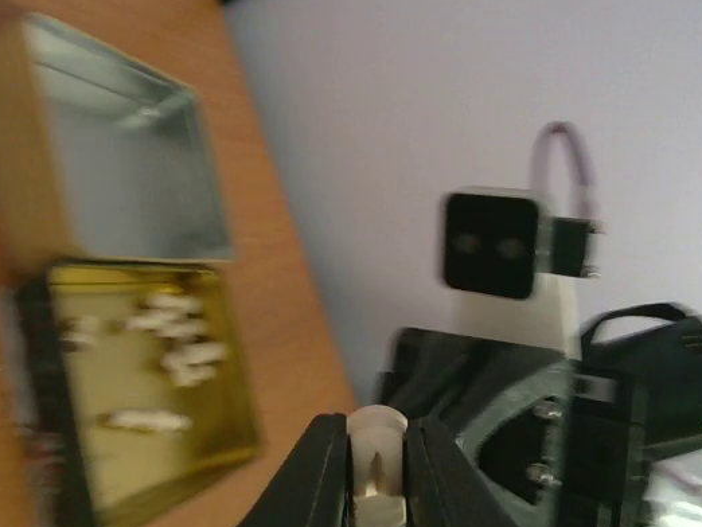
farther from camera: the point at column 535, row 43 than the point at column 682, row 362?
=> yes
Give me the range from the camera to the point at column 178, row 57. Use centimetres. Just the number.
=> 62.5
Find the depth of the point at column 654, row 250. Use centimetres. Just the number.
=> 67.2
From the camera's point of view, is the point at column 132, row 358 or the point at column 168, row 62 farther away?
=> point at column 168, row 62
